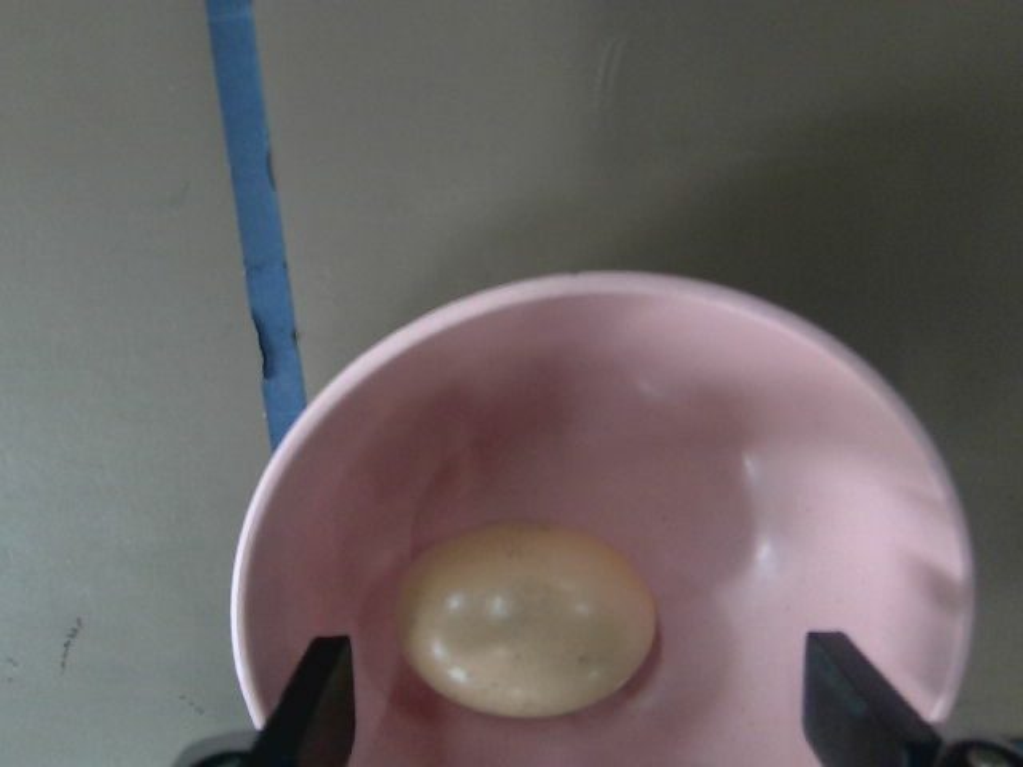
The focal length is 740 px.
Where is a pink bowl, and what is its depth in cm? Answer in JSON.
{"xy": [668, 416], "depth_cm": 17.1}
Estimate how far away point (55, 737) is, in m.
0.21
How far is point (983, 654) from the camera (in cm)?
19.9
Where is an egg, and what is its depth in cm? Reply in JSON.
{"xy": [528, 619], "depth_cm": 15.9}
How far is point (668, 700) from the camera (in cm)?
18.3
